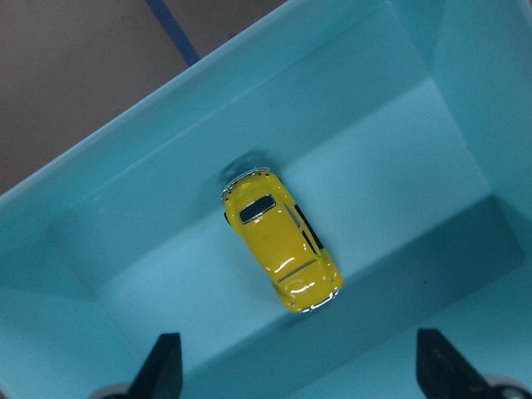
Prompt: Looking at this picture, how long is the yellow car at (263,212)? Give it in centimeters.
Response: 10.6 cm

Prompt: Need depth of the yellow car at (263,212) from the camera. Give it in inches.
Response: 9.8 in

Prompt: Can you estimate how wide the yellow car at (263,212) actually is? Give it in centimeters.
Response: 4.2 cm

